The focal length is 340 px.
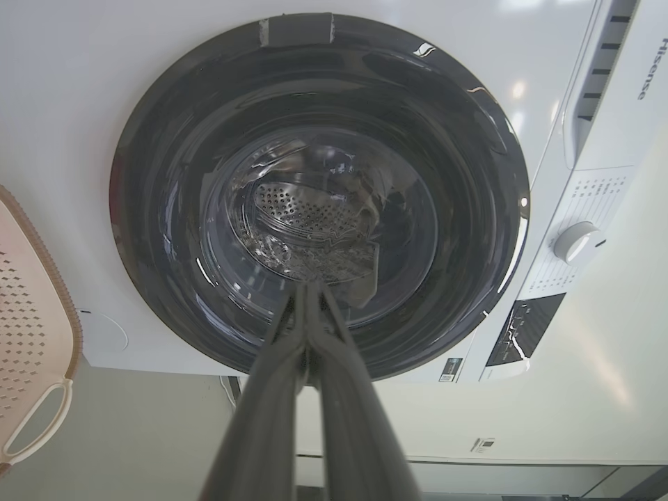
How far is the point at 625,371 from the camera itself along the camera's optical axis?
69.2 centimetres

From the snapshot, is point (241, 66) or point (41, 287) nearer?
point (241, 66)

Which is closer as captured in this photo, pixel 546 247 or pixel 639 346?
pixel 546 247

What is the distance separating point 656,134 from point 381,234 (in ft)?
1.04

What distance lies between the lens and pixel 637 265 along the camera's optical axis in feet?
1.68

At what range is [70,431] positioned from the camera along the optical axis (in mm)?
586

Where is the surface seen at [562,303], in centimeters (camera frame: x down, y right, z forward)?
(8.2, 35.9, 55.4)

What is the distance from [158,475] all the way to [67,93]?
100.5 centimetres

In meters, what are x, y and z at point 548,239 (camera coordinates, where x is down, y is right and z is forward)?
(-0.015, 0.270, 0.442)

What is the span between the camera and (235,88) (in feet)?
1.01

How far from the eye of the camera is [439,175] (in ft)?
1.21

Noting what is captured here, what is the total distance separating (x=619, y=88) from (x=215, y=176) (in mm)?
426

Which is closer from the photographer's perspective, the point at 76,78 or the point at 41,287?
the point at 76,78

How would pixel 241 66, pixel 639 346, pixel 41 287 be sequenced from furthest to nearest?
1. pixel 639 346
2. pixel 41 287
3. pixel 241 66

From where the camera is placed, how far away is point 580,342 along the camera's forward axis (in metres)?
0.62

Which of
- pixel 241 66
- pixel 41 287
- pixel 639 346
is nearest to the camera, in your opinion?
pixel 241 66

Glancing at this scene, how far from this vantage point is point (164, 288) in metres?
0.43

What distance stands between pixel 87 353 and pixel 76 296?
156mm

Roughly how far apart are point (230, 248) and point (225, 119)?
184 mm

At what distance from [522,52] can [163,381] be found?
1.03 meters

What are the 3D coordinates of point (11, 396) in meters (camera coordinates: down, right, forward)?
(0.183, -0.398, 0.378)

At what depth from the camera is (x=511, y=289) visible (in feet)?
1.61

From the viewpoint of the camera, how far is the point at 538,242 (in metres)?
0.45
